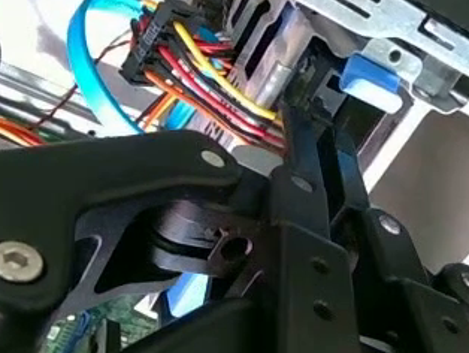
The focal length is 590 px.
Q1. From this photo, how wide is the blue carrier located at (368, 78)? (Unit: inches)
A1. I'd estimate 0.4 in.

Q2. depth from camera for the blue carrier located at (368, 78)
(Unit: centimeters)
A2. It's about 15.4 cm away.

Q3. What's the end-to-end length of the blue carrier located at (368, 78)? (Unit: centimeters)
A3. Somewhere around 1.7 cm.

